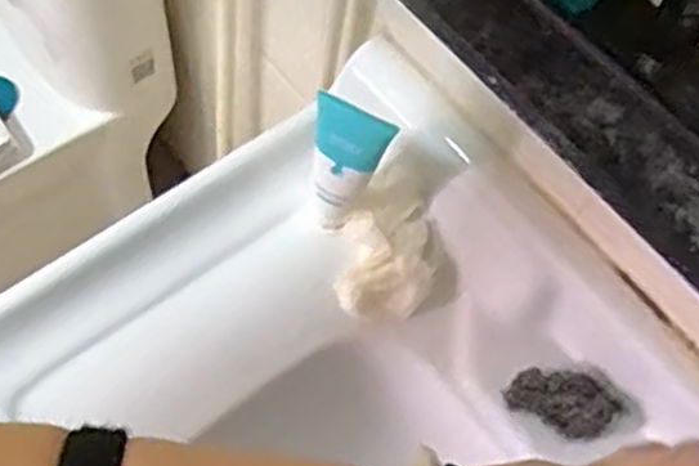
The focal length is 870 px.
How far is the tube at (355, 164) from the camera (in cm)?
65.1
